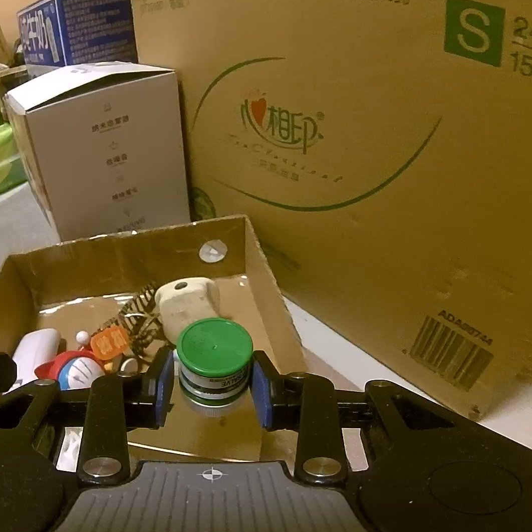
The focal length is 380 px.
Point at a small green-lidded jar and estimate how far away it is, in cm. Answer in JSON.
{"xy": [213, 348], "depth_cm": 12.9}
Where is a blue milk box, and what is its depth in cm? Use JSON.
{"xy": [82, 22], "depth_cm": 32.1}
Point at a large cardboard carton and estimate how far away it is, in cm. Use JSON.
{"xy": [400, 97], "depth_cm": 15.9}
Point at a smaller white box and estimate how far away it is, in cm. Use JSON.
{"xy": [96, 131], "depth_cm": 27.5}
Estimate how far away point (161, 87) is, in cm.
28.7
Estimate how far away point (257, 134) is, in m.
0.256
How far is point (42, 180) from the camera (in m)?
0.270
